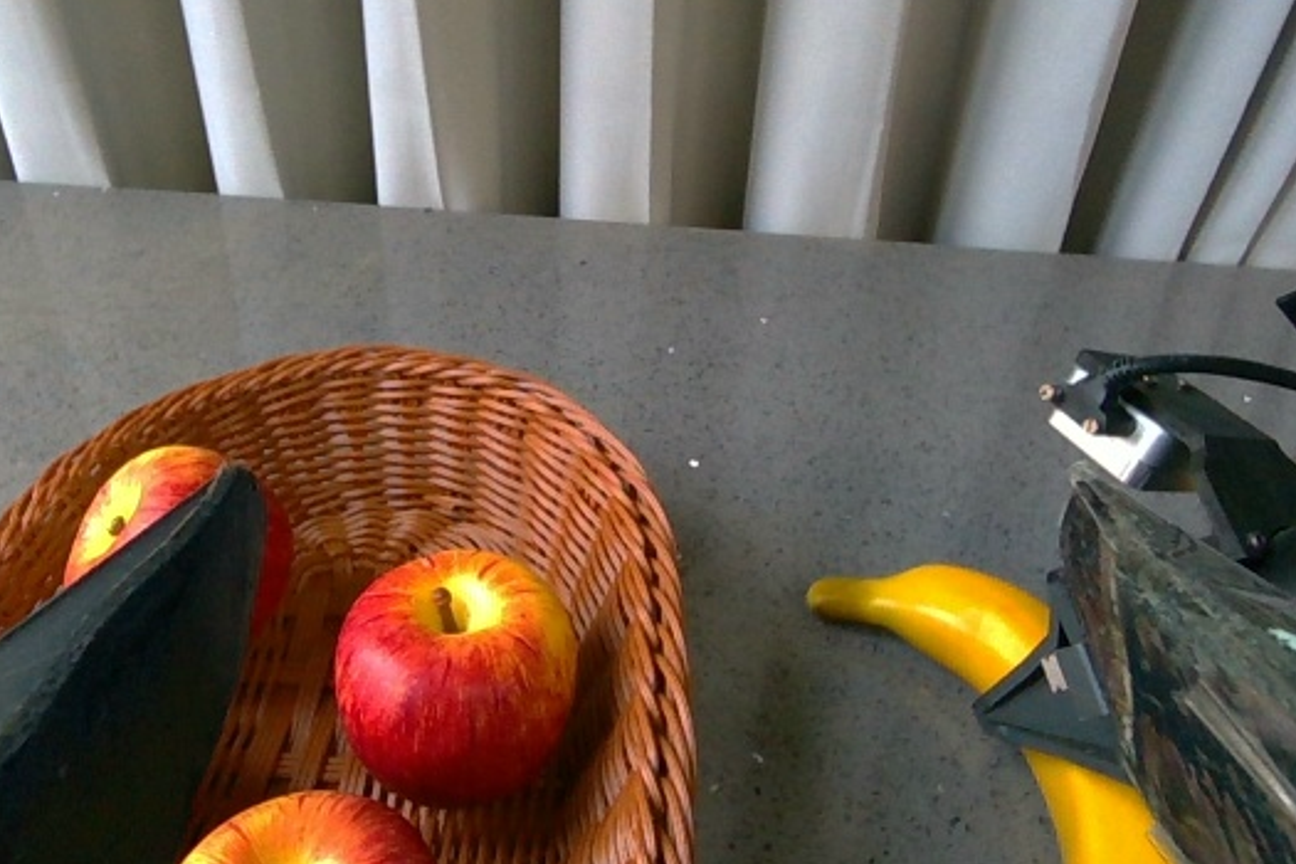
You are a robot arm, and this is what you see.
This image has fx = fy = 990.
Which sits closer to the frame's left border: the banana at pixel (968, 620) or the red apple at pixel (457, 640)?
The red apple
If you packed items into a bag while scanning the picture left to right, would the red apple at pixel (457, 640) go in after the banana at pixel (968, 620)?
No
